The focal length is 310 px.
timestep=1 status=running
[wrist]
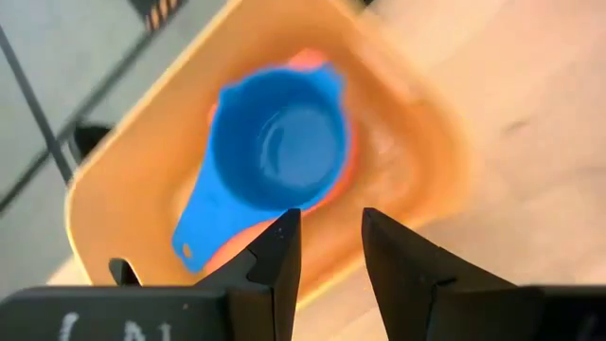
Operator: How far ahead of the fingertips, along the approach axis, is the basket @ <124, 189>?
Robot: 0.081 m
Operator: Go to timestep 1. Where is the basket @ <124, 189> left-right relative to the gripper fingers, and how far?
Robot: 0.125 m left
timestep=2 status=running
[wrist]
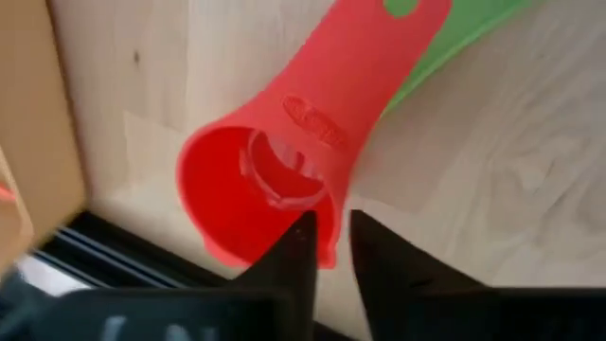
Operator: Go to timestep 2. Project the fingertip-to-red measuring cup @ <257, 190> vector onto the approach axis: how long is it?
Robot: 0.042 m
